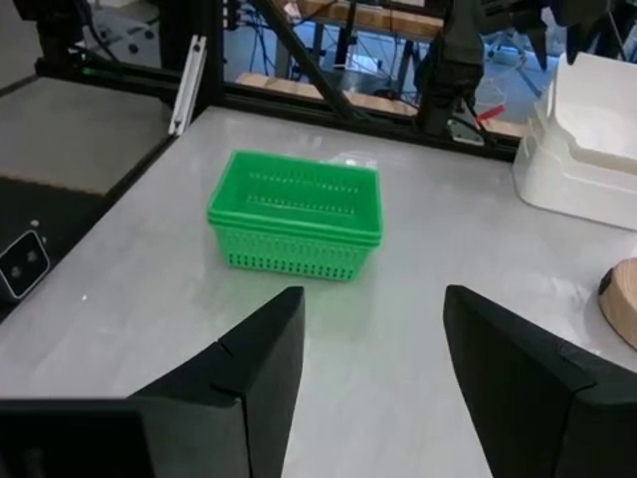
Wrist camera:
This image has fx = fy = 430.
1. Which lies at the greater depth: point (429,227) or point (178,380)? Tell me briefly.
Point (429,227).
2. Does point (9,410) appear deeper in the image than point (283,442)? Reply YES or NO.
NO
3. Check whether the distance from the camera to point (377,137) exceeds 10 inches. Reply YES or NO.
YES
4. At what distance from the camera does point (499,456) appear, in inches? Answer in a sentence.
That's 3.1 inches.
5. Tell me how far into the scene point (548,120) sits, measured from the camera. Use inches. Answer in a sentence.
It's roughly 20.9 inches from the lens.
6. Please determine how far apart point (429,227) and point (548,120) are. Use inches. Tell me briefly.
Around 8.5 inches, point to point.
